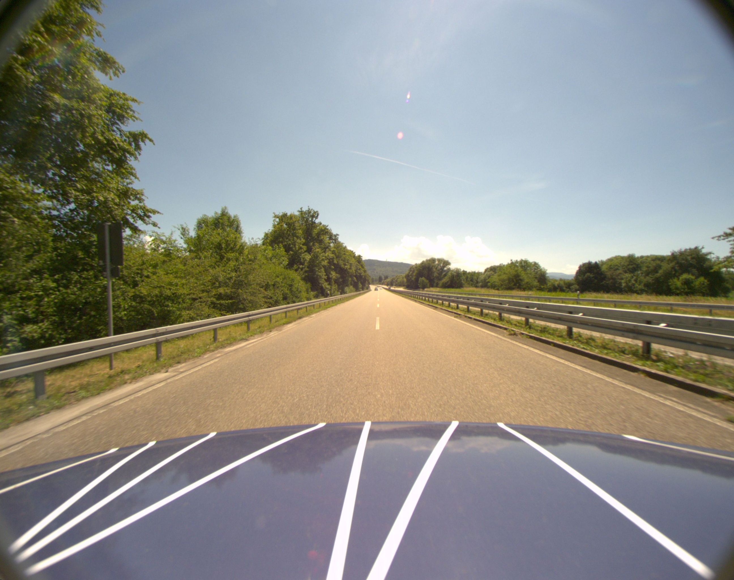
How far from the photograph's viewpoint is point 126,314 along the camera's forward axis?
25.0 feet

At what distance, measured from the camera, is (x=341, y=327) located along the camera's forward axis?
11.2 m

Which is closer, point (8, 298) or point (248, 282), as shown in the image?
point (8, 298)

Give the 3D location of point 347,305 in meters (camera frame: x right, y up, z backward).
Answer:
(-2.05, -1.24, -25.46)

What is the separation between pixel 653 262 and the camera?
62.0m

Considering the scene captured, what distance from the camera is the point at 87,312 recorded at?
22.6 ft

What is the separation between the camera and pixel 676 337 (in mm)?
4718

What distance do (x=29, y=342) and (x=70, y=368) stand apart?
2.62 m

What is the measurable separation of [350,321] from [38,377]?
33.2 ft

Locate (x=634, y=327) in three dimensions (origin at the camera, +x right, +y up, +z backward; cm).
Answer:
(563, -73, -545)

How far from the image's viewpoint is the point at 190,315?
9.63m

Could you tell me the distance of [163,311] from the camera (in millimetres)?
8554

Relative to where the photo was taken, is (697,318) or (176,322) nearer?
(176,322)

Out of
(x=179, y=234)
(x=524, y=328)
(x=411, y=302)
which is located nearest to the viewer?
(x=524, y=328)

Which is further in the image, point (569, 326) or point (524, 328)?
point (524, 328)

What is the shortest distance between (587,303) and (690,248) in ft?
211

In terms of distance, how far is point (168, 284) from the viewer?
27.2ft

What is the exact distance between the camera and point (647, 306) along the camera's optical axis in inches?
779

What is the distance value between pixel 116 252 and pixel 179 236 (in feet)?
31.2

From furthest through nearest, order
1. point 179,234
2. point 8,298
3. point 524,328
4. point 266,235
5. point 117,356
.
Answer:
1. point 266,235
2. point 179,234
3. point 524,328
4. point 8,298
5. point 117,356

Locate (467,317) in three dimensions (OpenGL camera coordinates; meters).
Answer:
(4.76, -1.16, -12.35)

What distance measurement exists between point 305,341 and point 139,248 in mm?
5870

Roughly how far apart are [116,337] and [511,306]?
13079 mm
